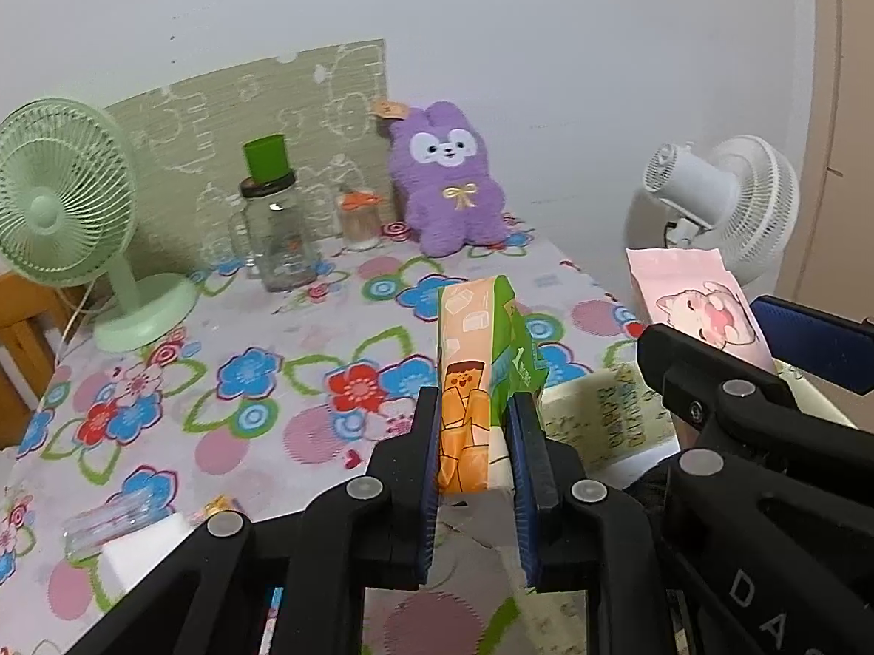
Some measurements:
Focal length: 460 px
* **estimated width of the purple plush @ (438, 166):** 11.7 centimeters
